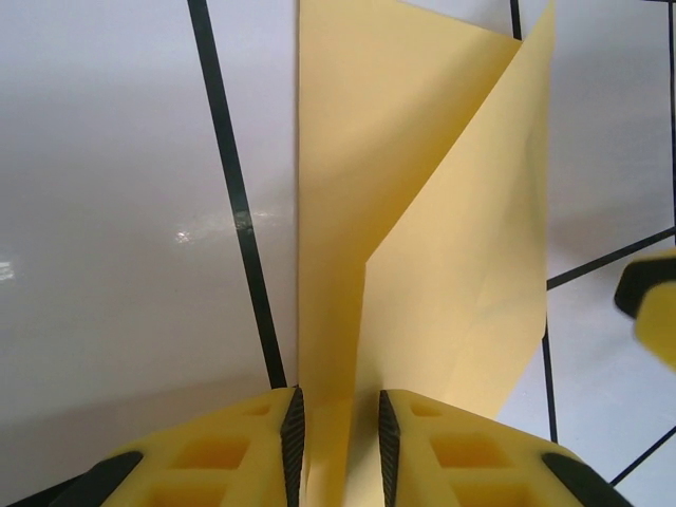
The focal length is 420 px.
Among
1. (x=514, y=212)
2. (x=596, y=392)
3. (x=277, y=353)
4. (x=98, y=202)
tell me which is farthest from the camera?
(x=596, y=392)

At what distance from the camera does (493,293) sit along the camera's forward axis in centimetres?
13.5

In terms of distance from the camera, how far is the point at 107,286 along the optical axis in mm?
83

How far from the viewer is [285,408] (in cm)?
8.0

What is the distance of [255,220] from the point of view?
0.096 meters

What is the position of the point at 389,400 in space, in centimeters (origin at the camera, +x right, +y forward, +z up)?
(1.1, 8.4, -2.9)

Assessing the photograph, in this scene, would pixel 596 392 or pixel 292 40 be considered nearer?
pixel 292 40

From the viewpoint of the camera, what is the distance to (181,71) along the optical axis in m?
0.086

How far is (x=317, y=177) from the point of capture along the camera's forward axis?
10.3 cm

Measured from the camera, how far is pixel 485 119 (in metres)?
0.120

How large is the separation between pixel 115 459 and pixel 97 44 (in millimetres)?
74

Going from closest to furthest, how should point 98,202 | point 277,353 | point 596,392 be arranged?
point 98,202
point 277,353
point 596,392

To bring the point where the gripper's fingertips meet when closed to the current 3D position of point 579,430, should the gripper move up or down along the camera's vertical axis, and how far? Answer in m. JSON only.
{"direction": "down", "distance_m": 0.036}

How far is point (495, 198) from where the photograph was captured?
12.8 cm

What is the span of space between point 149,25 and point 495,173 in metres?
0.099

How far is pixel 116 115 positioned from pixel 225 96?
0.022 meters

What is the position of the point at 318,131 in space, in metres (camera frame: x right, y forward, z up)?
(-0.004, 0.102, 0.030)

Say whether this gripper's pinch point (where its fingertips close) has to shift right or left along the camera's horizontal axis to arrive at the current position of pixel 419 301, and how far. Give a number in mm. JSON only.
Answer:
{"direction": "right", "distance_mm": 21}

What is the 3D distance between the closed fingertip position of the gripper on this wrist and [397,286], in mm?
32

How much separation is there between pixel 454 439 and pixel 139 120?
0.277 ft

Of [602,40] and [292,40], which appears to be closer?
[292,40]

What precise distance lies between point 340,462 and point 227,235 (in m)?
0.064

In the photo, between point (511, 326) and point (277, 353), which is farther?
point (511, 326)

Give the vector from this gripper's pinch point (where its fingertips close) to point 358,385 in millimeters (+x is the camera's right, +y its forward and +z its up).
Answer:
(4, 5, 4)

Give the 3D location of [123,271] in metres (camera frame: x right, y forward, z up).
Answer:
(-0.043, 0.084, -0.003)

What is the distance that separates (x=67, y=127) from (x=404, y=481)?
0.288ft

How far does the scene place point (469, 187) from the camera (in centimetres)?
11.9
